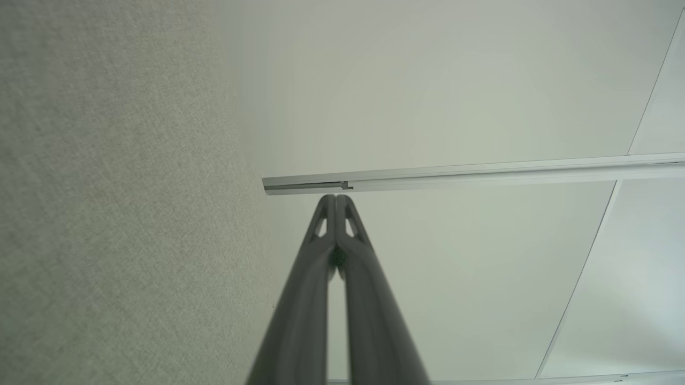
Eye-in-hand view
- Need to know if point x=500, y=163 is further from the camera than point x=118, y=331. (Y/N)
- Y
- Say which is nearer to the lens: point x=116, y=125 or point x=536, y=268.
- point x=116, y=125
- Guess how far point x=422, y=178 is from the lens.
- approx. 0.760 m
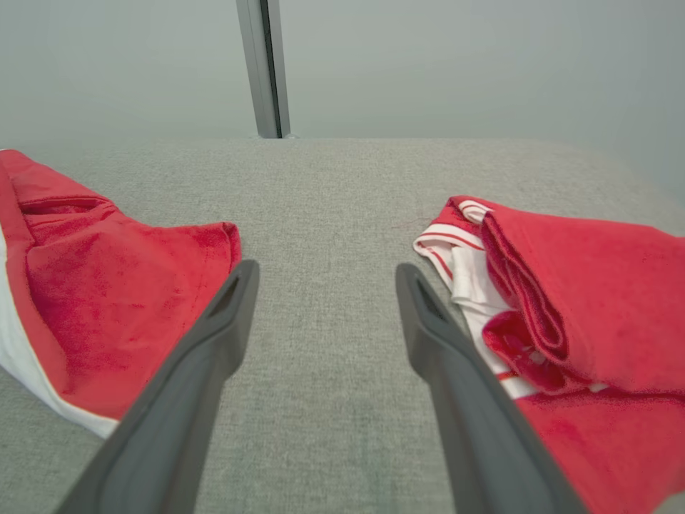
- Need to know if point x=240, y=240 is further from the camera than point x=616, y=106. (Y/N)
- N
- Say which is nearer to the lens: point x=168, y=63 or point x=516, y=279.
- point x=516, y=279
- Guess how far point x=626, y=472 is from the lens.
- approx. 0.129 m
